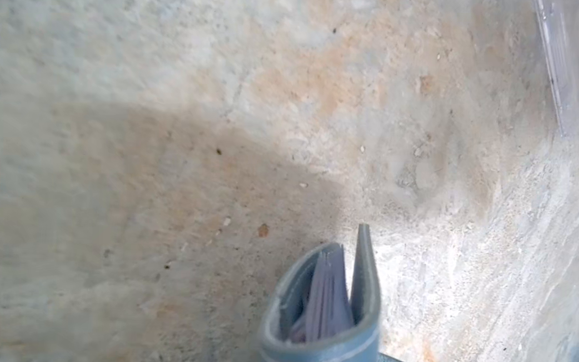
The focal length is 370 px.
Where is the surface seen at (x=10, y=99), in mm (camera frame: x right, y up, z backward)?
(-51, 13, -78)

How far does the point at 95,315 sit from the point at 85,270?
10 millimetres

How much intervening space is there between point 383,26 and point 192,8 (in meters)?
0.067

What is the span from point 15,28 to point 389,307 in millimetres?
139

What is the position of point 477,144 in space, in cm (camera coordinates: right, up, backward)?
(9.2, 1.5, -18.1)

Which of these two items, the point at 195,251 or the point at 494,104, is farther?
the point at 494,104

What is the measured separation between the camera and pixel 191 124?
0.098 metres

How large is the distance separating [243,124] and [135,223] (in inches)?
1.44

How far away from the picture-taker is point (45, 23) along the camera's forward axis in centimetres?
8.2

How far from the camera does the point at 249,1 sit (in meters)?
0.106

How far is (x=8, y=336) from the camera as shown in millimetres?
77

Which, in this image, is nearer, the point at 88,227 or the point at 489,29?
the point at 88,227

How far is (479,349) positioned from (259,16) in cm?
21.3

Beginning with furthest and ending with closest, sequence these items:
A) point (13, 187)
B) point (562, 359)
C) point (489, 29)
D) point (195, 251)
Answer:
point (562, 359) → point (489, 29) → point (195, 251) → point (13, 187)

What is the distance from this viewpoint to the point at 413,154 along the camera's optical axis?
15.2 cm

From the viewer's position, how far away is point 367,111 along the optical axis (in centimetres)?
13.4

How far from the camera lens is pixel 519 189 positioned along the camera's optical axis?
0.709 feet

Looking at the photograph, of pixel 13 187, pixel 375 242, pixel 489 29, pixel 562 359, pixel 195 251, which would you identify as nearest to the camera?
pixel 13 187

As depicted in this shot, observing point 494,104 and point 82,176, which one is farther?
point 494,104

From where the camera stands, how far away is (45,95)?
0.081 meters

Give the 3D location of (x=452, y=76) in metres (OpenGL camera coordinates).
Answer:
(0.069, 0.039, -0.162)

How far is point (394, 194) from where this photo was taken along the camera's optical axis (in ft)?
0.480

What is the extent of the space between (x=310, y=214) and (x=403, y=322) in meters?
0.076
